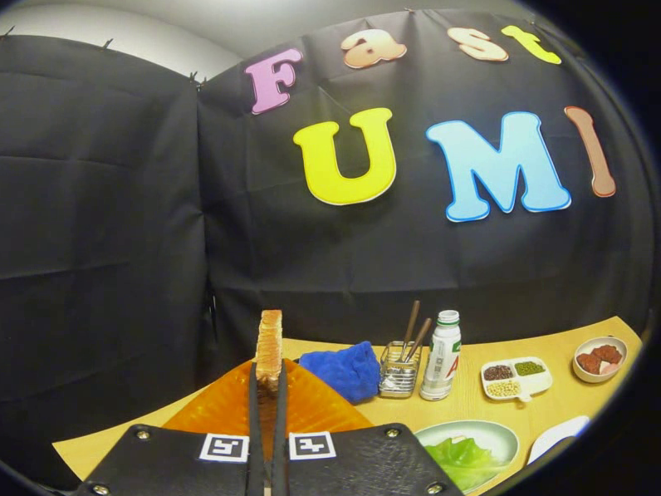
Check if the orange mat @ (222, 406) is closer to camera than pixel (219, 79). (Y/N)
Y
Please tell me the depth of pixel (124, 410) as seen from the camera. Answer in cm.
53.5 cm
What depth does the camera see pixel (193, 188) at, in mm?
970 mm
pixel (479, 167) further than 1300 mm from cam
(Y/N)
N
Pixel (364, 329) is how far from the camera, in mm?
766 mm
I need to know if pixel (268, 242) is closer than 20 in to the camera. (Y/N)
N
